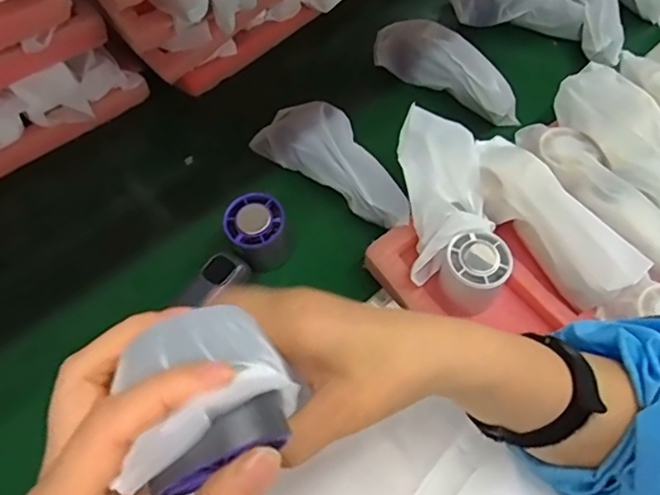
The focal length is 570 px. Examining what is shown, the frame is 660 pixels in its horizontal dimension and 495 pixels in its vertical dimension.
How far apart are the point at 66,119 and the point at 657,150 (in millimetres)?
576

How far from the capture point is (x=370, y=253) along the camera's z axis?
1.674 ft

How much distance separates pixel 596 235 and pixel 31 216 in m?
0.615

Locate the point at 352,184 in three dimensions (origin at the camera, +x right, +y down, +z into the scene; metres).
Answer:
(0.022, -0.061, 0.540)

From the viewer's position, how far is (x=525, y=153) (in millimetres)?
518

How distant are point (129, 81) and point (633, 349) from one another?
541 mm

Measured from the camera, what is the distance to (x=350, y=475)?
1.304 feet

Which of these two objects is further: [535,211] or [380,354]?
[535,211]

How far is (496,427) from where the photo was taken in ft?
1.140

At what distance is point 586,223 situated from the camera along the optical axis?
1.512 ft

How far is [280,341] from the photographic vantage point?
277 mm

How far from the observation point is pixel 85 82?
584mm

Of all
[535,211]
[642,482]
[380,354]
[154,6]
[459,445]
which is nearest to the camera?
[380,354]

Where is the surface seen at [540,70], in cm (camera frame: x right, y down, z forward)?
(28.6, -24.0, 73.7)

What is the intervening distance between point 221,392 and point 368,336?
9.8 centimetres

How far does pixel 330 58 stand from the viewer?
82.4 cm

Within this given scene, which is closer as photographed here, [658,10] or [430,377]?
[430,377]

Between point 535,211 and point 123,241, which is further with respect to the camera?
point 123,241

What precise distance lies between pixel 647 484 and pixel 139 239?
0.635 metres

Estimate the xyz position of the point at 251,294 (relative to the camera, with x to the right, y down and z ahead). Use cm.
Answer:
(-4.0, 2.3, 29.7)

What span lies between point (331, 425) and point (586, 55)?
623mm

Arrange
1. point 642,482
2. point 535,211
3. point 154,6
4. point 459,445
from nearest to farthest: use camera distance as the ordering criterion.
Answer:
point 642,482, point 459,445, point 535,211, point 154,6

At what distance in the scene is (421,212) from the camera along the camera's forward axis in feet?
1.603
